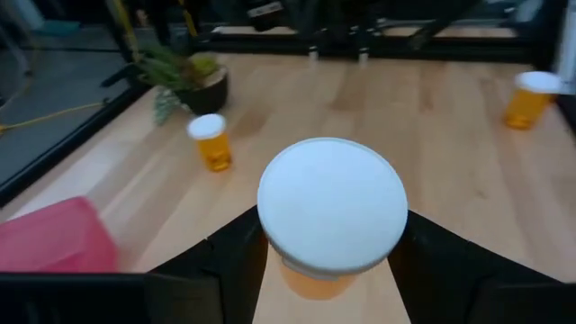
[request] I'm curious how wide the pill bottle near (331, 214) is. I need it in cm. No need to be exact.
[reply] Around 4 centimetres, I'd say.
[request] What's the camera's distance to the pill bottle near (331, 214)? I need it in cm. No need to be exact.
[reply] I'd estimate 8 centimetres.
